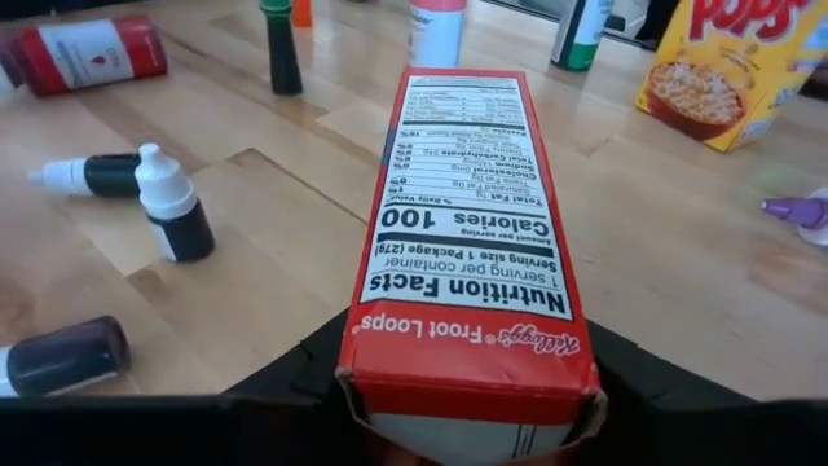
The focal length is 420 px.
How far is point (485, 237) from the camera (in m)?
0.08
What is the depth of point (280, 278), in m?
0.17
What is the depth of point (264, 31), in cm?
35.8
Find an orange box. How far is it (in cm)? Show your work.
Pixel: (743, 49)
Opposite edges: (670, 24), (798, 89)
Size in pixels = sqrt((798 - 670)**2 + (89 - 24)**2) = 144 px
Physical size ~ 8.1 cm
Distance = focal length * physical size / size in pixels = 420 * 8.1 / 144 = 23.6 cm
